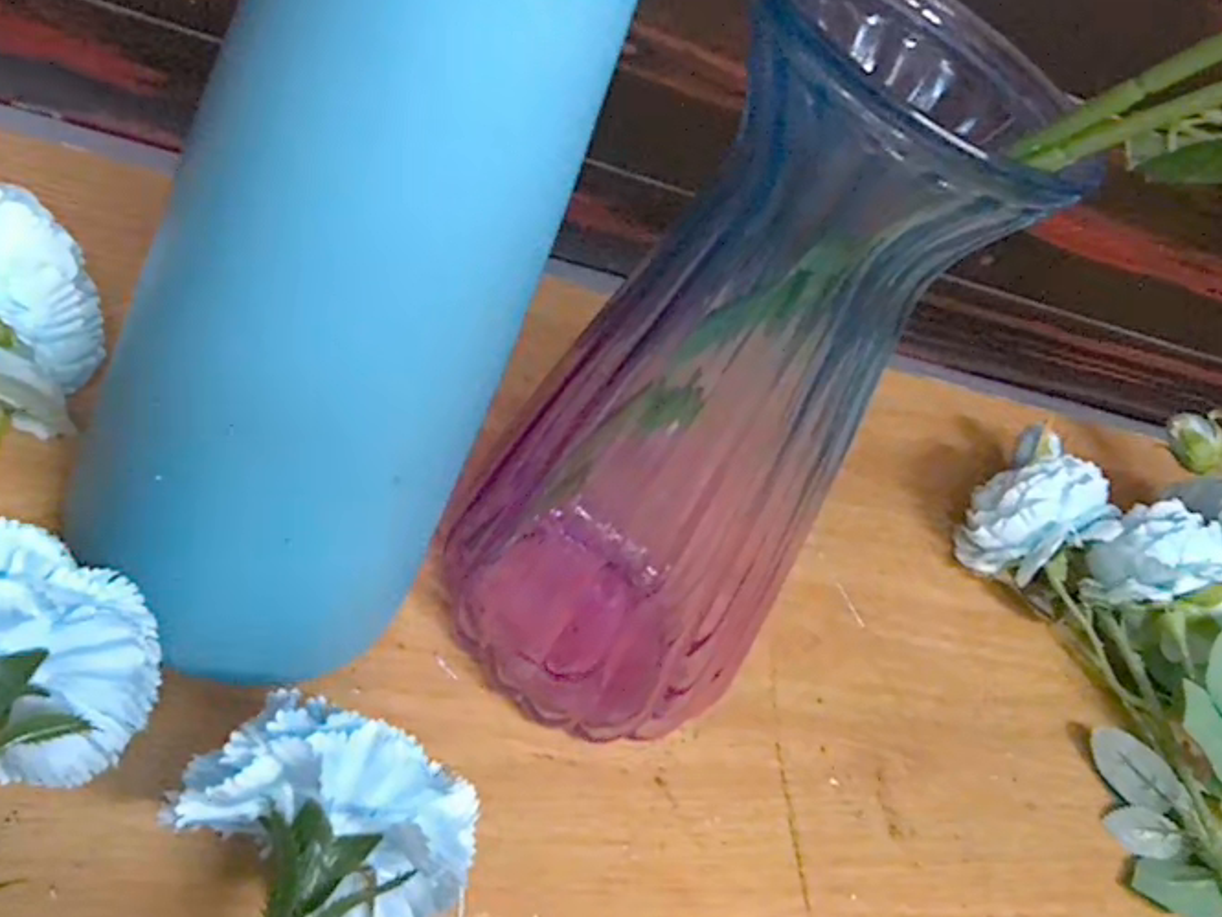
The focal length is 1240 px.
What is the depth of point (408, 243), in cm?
26.4
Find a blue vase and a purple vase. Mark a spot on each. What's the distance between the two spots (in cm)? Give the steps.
Blue vase: at (421, 52), depth ≈ 24.1 cm
Purple vase: at (616, 541), depth ≈ 34.7 cm
Difference across the image ≈ 10.7 cm
Depth difference = 34.7 - 24.1 = 10.6 cm
Distance = √(difference across the image² + depth difference²) = √(10.7² + 10.6²) = 15.1 cm
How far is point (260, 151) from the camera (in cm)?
25.8
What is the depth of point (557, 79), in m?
0.253
